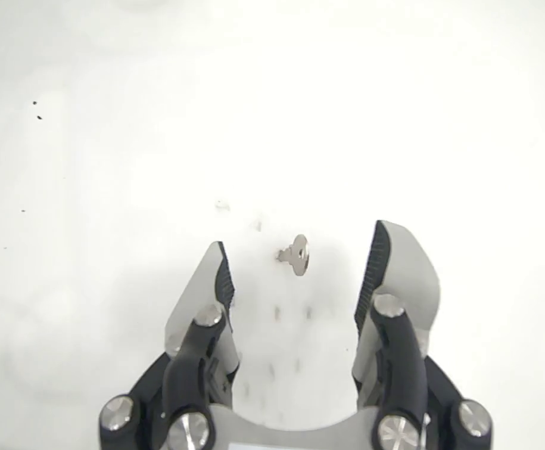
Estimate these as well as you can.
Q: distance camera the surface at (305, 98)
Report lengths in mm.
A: 178 millimetres
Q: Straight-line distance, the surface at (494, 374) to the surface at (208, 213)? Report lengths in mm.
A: 196 millimetres
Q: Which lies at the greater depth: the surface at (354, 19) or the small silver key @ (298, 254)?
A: the surface at (354, 19)
